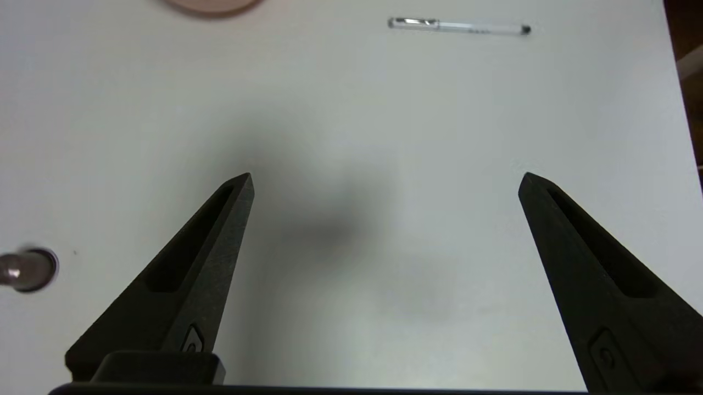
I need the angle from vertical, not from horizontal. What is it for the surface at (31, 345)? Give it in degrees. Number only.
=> 90
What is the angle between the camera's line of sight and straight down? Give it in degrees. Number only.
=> 16
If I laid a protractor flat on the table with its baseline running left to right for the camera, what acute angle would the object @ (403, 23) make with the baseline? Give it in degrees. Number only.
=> 2
